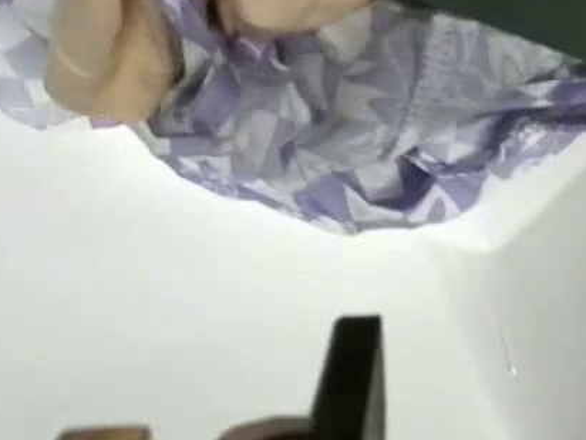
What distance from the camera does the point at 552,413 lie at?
17.27 inches

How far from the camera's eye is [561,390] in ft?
1.437

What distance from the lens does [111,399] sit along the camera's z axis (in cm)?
39.2

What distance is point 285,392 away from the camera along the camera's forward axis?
1.387 feet

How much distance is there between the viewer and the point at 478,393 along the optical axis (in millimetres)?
455

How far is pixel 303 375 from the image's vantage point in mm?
431

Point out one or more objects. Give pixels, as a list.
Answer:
- crumpled purple-and-white checked shirt [394, 118]
